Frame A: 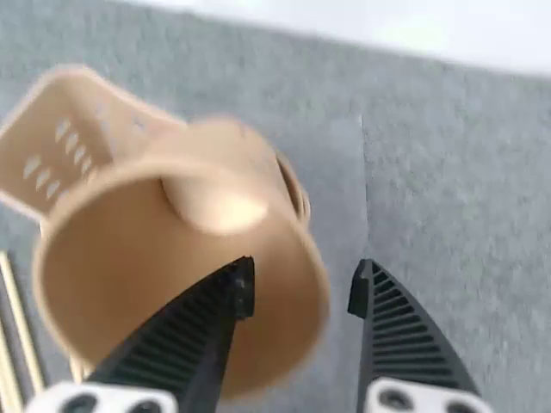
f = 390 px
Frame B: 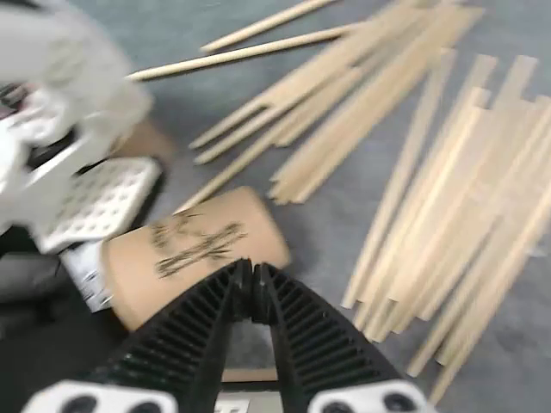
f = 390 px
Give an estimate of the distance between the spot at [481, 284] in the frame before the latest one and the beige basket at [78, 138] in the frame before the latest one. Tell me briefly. It comes to 0.38 m.
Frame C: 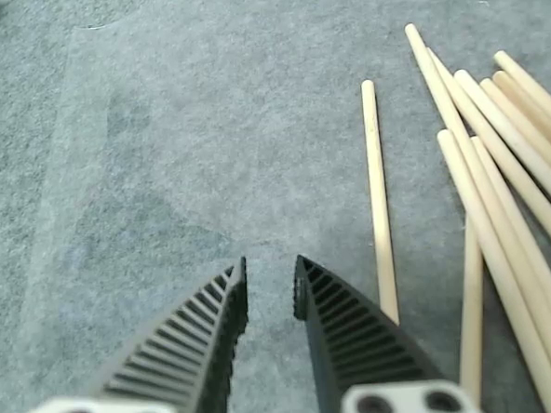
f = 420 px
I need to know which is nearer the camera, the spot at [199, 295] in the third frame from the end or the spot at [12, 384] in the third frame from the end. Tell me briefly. The spot at [199, 295] in the third frame from the end is nearer.
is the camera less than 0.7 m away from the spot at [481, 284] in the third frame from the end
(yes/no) Yes
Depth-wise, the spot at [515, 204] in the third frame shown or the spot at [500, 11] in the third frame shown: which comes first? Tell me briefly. Pretty sure it's the spot at [515, 204] in the third frame shown.
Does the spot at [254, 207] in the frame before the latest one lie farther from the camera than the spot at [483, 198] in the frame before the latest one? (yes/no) No
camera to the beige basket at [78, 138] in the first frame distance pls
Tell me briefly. It's 0.24 m away.
